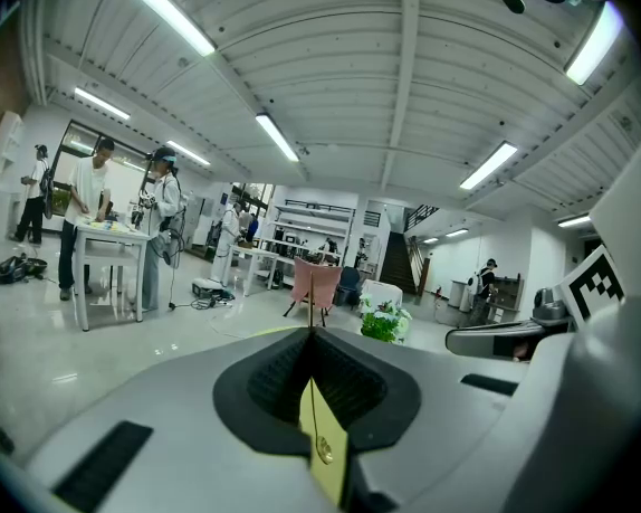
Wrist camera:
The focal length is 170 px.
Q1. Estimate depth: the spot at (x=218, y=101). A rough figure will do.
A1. Somewhere near 1.8 metres.

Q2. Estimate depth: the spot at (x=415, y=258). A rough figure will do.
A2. Somewhere near 4.5 metres.

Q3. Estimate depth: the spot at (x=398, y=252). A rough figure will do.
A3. Somewhere near 4.4 metres.

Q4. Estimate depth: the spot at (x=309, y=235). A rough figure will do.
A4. Somewhere near 4.1 metres.

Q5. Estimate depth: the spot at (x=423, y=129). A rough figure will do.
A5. Somewhere near 1.9 metres.

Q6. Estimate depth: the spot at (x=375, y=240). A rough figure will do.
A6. Somewhere near 4.7 metres.

